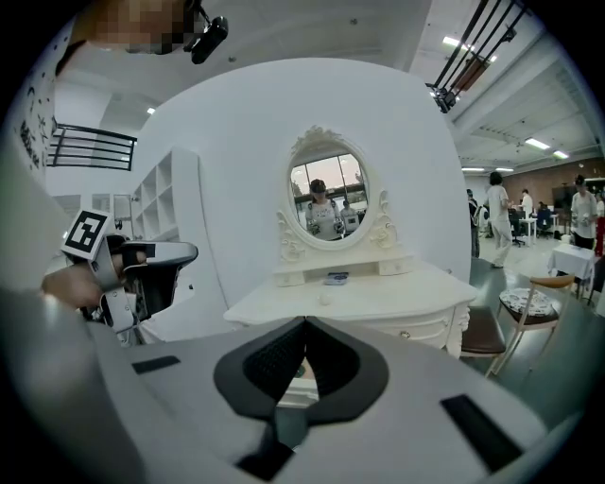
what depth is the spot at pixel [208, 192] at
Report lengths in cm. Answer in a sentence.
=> The range from the camera to the spot at pixel [208, 192] is 97 cm.
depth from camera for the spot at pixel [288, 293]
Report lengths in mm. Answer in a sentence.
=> The camera is separated from the spot at pixel [288, 293] by 654 mm.
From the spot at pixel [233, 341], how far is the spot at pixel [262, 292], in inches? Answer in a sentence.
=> The actual distance between the spot at pixel [233, 341] and the spot at pixel [262, 292] is close to 28 in.
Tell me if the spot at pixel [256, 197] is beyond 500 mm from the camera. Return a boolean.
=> true
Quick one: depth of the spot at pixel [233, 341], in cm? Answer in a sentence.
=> Relative to the camera, the spot at pixel [233, 341] sits at a depth of 6 cm.
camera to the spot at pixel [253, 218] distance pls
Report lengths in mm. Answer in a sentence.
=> In camera coordinates, the spot at pixel [253, 218] has a depth of 898 mm.
